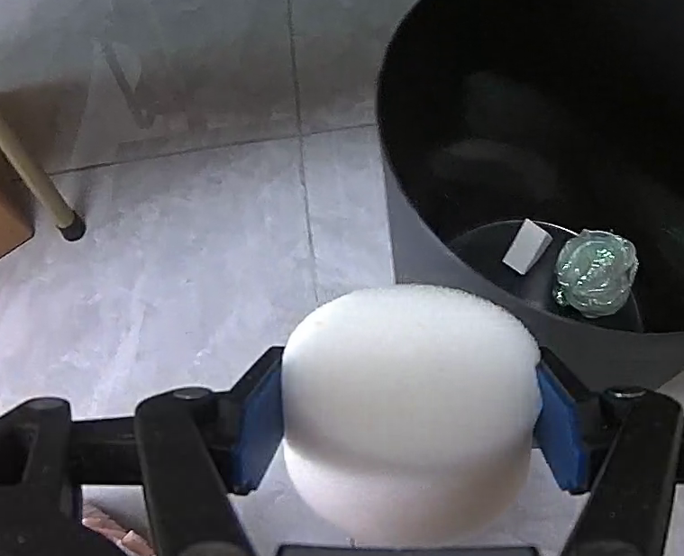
(1) Estimate, in the real 3D scene, the distance from the tall black plastic bin at (597, 171) to the point at (354, 74). In mm, please. Roughly is fine.
Solution: 274 mm
(2) The point at (354, 74) further away than the tall black plastic bin at (597, 171)?
Solution: yes
(3) Need depth of the point at (162, 5) from the camera. In mm, please. Roughly is fine.
Solution: 699 mm
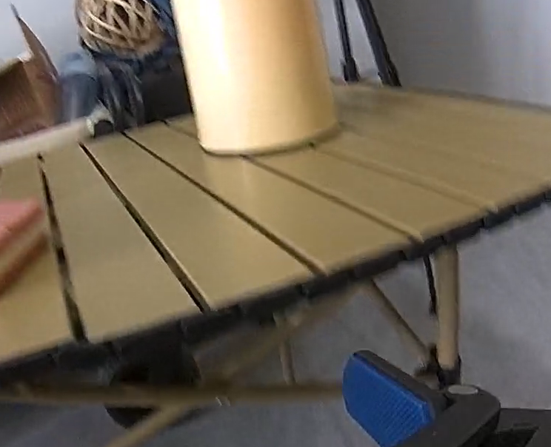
(4) Estimate, in the real 3D scene, the distance from the point at (489, 36) to the point at (222, 297). In mm, please. Roughly is fine.
Solution: 2446 mm
(5) The point at (408, 21) further away than the point at (263, 69)?
Solution: yes
(6) Need depth of the point at (222, 297) from the camera. In mm, please. Roughly is fine.
Solution: 259 mm
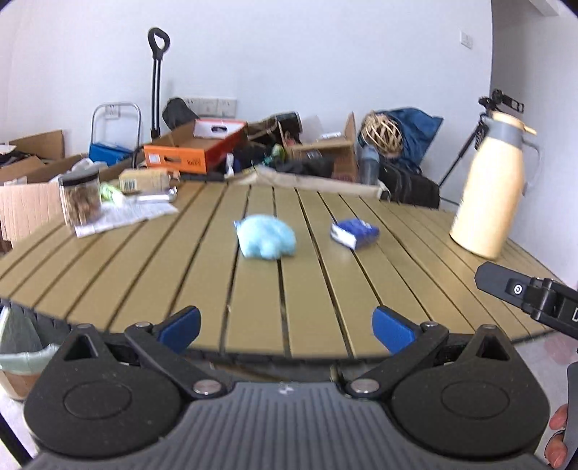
(7) Estimate, in the real 3D scene, the distance from the jar at (80, 197) to the small blue-and-white packet at (355, 233). In mm, please. Roughly is fine.
Solution: 487 mm
(8) The small blue-and-white packet at (355, 233) further away than the crumpled light-blue wad at (266, 237)?
Solution: yes
(9) Need depth of the olive slatted table at (181, 275) from the camera. In mm, please. Roughly is fine.
Solution: 316 mm
